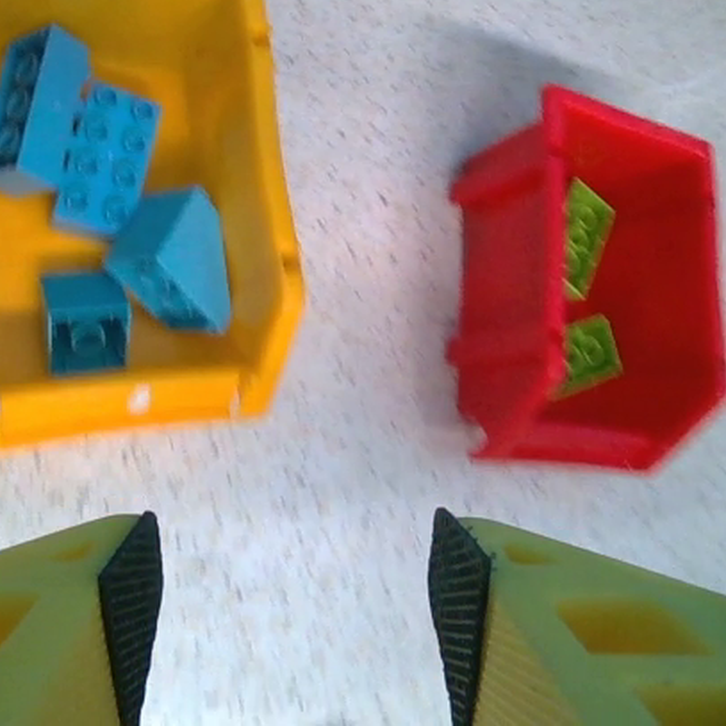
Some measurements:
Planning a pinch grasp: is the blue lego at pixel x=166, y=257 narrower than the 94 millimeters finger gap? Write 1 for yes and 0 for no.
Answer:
1
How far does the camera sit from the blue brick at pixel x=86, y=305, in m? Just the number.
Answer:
0.27
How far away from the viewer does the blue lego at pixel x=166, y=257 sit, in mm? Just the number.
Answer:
266
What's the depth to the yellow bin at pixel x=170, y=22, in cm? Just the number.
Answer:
29
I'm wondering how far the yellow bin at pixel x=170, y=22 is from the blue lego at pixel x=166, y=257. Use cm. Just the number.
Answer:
10
